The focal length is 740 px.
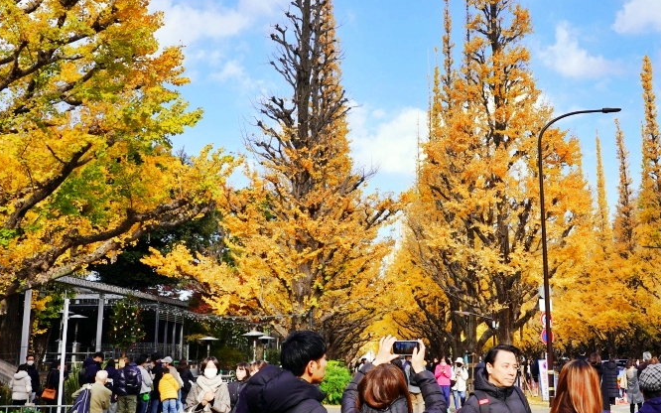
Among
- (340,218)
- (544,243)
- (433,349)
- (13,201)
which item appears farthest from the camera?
(433,349)

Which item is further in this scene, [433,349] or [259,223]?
[433,349]

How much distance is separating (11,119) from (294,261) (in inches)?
384

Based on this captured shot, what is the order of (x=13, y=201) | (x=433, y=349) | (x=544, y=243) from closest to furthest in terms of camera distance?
(x=13, y=201)
(x=544, y=243)
(x=433, y=349)

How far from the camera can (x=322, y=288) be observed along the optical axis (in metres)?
23.5

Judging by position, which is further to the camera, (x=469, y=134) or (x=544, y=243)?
(x=469, y=134)

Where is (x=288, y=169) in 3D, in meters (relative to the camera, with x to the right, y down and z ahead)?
(-1.22, -1.14, 22.51)

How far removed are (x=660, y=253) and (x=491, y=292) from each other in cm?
2353

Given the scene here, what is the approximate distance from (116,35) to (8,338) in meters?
15.0

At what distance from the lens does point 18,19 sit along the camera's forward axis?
13.1 metres

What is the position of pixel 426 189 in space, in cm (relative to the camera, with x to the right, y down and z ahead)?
(454, -82, 3459)

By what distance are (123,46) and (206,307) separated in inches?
903

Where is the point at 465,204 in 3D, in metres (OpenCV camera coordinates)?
(4.45, -0.08, 23.95)

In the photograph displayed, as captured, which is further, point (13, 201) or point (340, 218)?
point (340, 218)

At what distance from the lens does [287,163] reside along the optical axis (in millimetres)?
22818

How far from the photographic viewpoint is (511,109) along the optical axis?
81.8 feet

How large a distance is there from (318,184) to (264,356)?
28.3ft

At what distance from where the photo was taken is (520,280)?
24.6 meters

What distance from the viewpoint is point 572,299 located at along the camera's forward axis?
41593 mm

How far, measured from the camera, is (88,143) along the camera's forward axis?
45.1 ft

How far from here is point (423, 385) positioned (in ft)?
15.3

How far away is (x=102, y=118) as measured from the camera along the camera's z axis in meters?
14.3

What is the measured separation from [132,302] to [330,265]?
7.88 meters
